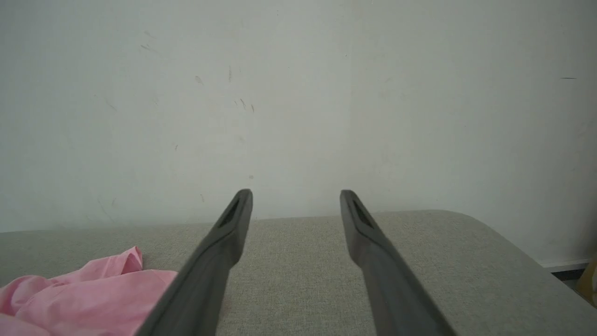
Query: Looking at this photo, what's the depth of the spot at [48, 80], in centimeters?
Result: Around 44.8 centimeters.
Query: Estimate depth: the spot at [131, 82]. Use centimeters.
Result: Its depth is about 45.0 centimeters.
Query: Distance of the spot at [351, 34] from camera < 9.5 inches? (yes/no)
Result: no
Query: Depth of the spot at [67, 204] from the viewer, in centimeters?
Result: Close to 56.8 centimeters.
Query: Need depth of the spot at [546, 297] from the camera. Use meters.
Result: About 0.251 meters.
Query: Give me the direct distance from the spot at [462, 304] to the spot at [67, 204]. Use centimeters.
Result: The distance is about 83.6 centimeters.
